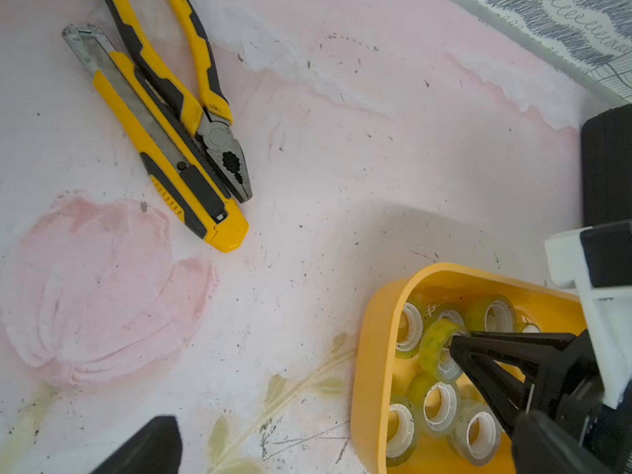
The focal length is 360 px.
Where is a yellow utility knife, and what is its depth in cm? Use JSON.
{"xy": [193, 191], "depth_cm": 22.9}
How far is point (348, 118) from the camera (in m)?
0.313
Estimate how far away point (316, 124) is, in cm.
29.8
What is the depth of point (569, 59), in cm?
50.4
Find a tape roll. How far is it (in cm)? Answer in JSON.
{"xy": [433, 396], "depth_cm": 31.1}
